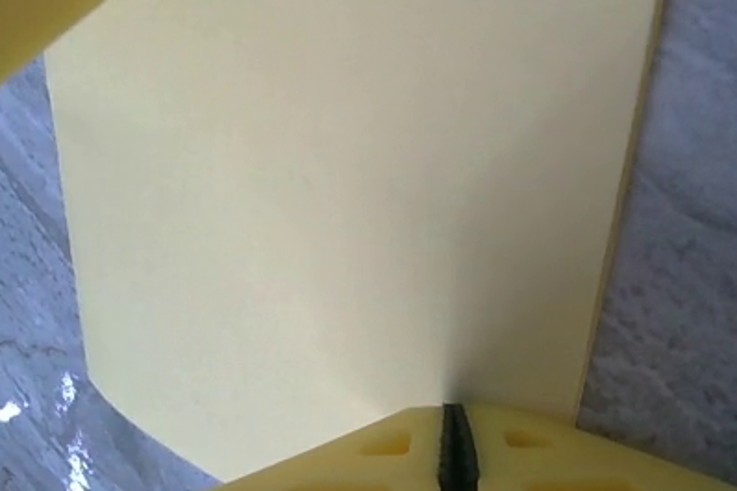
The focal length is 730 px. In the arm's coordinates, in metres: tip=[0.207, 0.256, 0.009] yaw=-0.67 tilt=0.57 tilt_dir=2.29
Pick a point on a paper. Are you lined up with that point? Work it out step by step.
Paper: pixel (362, 180)
Spot straight below the gripper: (466, 435)
Offset right in the picture: about -0.014 m
Offset up in the picture: about 0.034 m
Picture right, in the arm's axes = (cos(yaw), sin(yaw)) = (cos(-0.67), sin(-0.67)) = (0.784, -0.621)
Picture up, in the arm's axes = (-sin(yaw), cos(yaw)) = (0.621, 0.784)
Move = offset right * picture right + offset up * picture up = -0.014 * (0.784, -0.621) + 0.034 * (0.621, 0.784) = (0.010, 0.035) m
Target = tip + move = (0.207, 0.256) + (0.010, 0.035) = (0.217, 0.291) m
Length of the move = sqrt(0.010^2 + 0.035^2) = 0.036 m
Lined up (within 0.02 m)? 0.036 >= 0.02, so no
